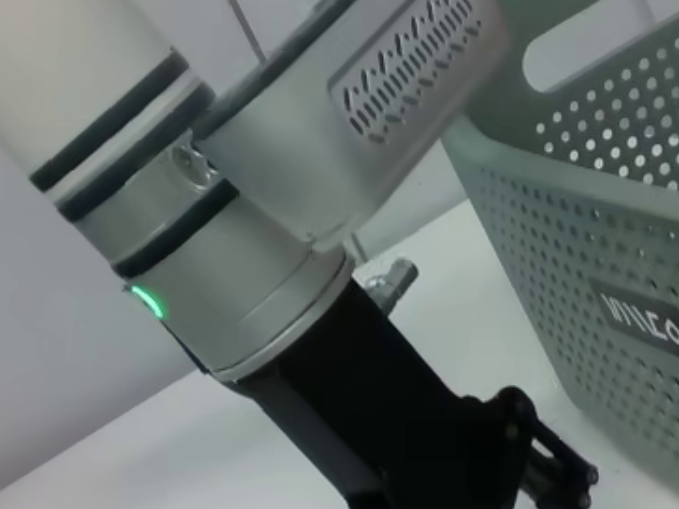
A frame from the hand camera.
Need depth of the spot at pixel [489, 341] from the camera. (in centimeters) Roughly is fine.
61
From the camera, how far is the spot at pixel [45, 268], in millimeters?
742
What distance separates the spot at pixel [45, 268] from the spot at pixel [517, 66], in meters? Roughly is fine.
0.37
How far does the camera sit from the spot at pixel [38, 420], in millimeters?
765
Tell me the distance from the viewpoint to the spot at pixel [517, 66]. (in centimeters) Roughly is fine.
51
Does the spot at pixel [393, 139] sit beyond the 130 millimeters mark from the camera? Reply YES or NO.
YES
